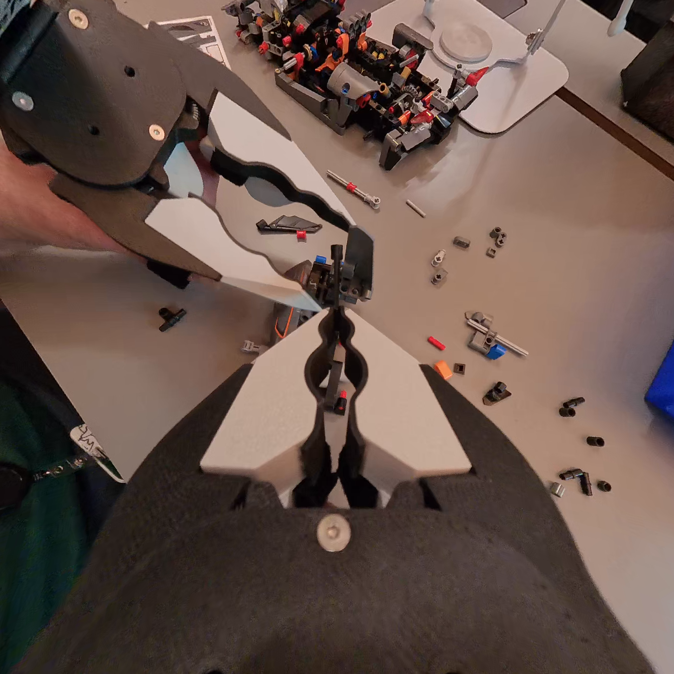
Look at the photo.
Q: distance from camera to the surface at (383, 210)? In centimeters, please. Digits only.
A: 27.9
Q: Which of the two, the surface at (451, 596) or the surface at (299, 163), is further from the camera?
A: surface at (299, 163)
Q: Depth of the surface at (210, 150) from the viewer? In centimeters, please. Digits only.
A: 15.7
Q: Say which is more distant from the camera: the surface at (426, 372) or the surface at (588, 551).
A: surface at (588, 551)
